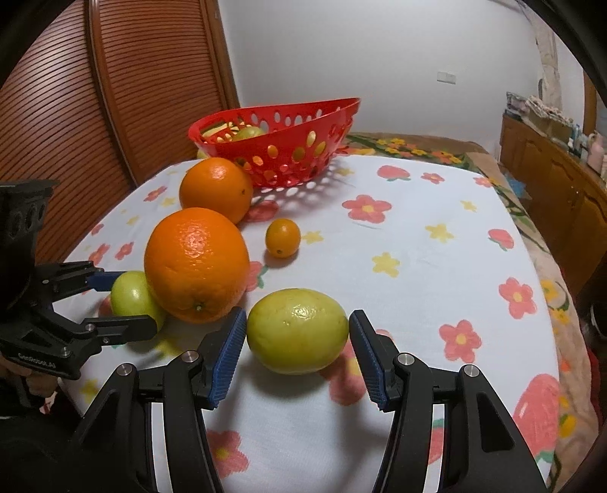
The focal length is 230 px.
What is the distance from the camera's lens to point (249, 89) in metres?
1.86

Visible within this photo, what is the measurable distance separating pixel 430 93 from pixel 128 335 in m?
2.22

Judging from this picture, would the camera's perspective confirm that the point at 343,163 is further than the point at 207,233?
Yes

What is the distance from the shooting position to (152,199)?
35.9 cm

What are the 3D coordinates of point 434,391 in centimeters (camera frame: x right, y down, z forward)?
(4.8, 4.9, 6.0)

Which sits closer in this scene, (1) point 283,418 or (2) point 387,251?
(1) point 283,418

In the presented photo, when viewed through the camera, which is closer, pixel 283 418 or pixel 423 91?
pixel 283 418

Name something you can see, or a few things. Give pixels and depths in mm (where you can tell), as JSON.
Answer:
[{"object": "slatted wooden door", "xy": [114, 94]}, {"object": "yellow-green fruit", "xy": [297, 329], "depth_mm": 102}, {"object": "basket", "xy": [296, 151], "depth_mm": 232}]

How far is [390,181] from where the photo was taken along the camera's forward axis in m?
0.28

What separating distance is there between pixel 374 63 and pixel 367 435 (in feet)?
7.08

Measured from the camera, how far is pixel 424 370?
0.07 metres

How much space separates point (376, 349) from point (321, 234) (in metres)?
0.15

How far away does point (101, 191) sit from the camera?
622 millimetres

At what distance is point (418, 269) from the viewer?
175mm

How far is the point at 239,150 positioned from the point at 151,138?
2.744 feet

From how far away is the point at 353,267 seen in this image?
187 millimetres

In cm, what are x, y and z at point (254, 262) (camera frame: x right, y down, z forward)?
(-3.8, 1.0, 20.7)

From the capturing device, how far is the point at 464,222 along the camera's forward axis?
205mm
